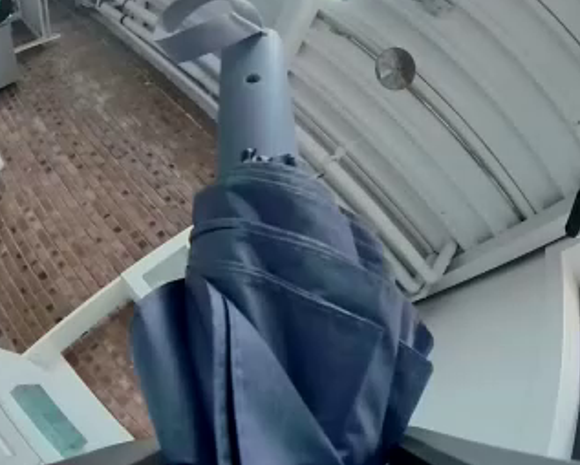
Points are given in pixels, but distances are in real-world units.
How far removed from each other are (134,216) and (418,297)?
5.875 ft

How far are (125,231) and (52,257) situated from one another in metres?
0.414

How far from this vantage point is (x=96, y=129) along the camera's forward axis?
1.690 metres

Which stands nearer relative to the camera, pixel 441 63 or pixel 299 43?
pixel 441 63

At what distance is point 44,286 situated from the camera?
1.107 meters

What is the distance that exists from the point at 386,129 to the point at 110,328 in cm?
192.1

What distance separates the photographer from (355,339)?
0.203 ft

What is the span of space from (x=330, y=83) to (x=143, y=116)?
1.315m

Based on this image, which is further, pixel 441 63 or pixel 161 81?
pixel 161 81

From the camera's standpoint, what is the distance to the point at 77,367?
985mm

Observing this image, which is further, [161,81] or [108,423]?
[161,81]

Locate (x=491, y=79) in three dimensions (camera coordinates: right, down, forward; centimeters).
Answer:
(99.4, -82.6, 119.5)

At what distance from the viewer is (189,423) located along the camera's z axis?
0.051 meters

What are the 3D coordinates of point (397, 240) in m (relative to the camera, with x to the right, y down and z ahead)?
(0.618, 0.033, 1.541)

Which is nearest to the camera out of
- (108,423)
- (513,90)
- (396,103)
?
(108,423)

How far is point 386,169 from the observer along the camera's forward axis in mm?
1830

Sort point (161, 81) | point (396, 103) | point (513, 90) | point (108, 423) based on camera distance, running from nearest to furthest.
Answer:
1. point (108, 423)
2. point (513, 90)
3. point (396, 103)
4. point (161, 81)

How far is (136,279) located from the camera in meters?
1.016

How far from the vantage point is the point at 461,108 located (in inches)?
53.89

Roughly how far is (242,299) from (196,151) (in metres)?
2.032

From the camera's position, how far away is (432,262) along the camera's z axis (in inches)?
66.78

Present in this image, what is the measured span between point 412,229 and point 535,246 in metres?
0.811

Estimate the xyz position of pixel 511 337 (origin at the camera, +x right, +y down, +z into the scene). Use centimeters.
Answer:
(98.2, 41.5, 96.0)
